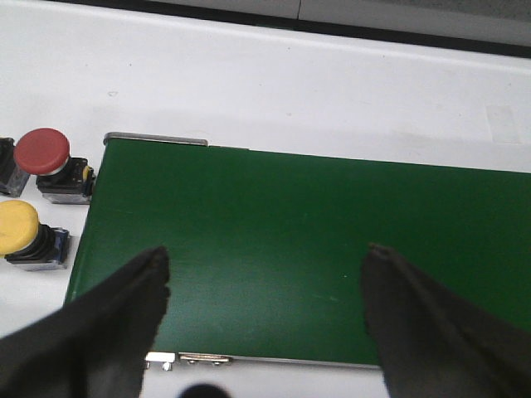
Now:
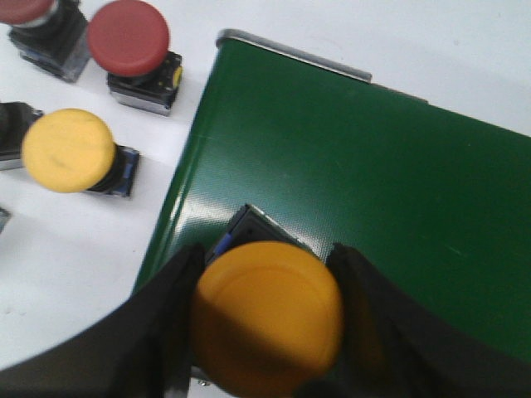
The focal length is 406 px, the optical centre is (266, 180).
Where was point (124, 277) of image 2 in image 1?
hidden
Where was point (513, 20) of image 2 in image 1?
[326, 91]
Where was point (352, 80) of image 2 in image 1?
[194, 147]
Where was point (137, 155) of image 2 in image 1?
[66, 233]
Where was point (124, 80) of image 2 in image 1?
[44, 179]
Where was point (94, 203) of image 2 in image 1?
[39, 276]
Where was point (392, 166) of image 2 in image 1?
[229, 191]
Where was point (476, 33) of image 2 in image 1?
[302, 105]
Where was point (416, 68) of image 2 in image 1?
[264, 135]
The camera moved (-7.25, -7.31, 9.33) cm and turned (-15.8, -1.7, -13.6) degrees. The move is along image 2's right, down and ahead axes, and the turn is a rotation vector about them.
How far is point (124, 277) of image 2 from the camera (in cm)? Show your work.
Match in image 1: hidden, so can't triangulate
Depth by eye ~ 24.5 cm
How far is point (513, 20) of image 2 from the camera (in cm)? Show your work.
Match in image 1: (326, 91)
Lens distortion: small
Without the rotation = (326, 91) rotated by (15.8, 1.7, 13.6) degrees = (381, -16)
Shift in x = 381 - 513 = -132 px
Pixels from centre = 381 - 266 = 115 px
Depth = (focal length * move right - pixels from centre * move ahead) / shift = (406 * (-7.25) - 115 * 9.33) / (-132) = (-2943.5 - 1072.95) / (-132) = -4016.45 / (-132) = 30.4 cm
